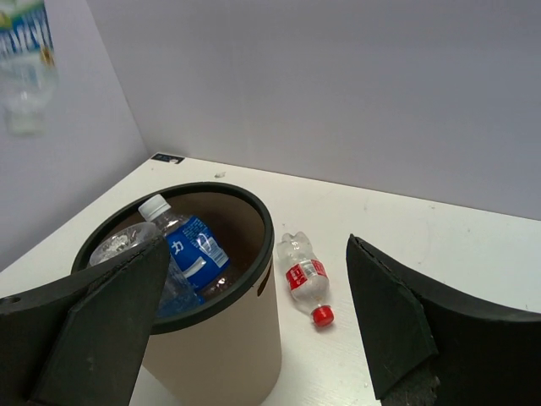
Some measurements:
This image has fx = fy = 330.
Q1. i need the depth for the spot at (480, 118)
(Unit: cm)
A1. 55.7 cm from the camera.

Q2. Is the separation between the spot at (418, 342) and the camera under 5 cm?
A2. no

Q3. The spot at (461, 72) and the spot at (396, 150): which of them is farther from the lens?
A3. The spot at (396, 150) is more distant.

